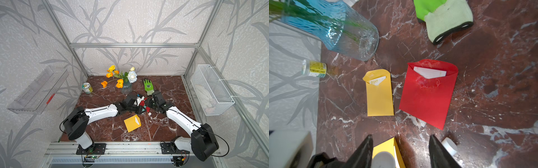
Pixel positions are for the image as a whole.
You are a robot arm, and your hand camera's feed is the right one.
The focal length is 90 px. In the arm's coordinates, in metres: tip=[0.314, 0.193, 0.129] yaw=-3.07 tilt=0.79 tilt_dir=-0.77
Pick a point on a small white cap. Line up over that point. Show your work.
Small white cap: pixel (449, 146)
Going straight down, the gripper lands at: (433, 115)
Gap right in the image ≈ 0.030 m
Gap up in the image ≈ -0.039 m
Image right, in the arm's axes = (cos(yaw), sin(yaw)) = (cos(-3.07), sin(-3.07)) = (-0.997, -0.072)
Image up, in the arm's axes = (-sin(yaw), cos(yaw)) = (0.072, -0.997)
Move = gap right × image right + gap up × image up = 0.030 × (-0.997, -0.072) + (-0.039) × (0.072, -0.997) = (-0.033, 0.037) m
Target = tip + move = (0.314, 0.193) + (-0.033, 0.037) = (0.281, 0.230) m
Distance to move = √((-0.033)² + 0.037²) = 0.050 m
Lined up already (within 0.02 m)? 0.050 ≥ 0.02, so no
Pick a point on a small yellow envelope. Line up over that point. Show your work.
Small yellow envelope: pixel (380, 99)
Going straight down, the gripper lands at: (433, 115)
Gap right in the image ≈ -0.155 m
Gap up in the image ≈ 0.027 m
Image right, in the arm's axes = (cos(yaw), sin(yaw)) = (cos(-3.07), sin(-3.07)) = (-0.997, -0.072)
Image up, in the arm's axes = (-sin(yaw), cos(yaw)) = (0.072, -0.997)
Move = gap right × image right + gap up × image up = -0.155 × (-0.997, -0.072) + 0.027 × (0.072, -0.997) = (0.156, -0.016) m
Target = tip + move = (0.314, 0.193) + (0.156, -0.016) = (0.470, 0.177) m
Distance to move = √(0.156² + (-0.016)²) = 0.157 m
Lined up already (within 0.02 m)? 0.157 ≥ 0.02, so no
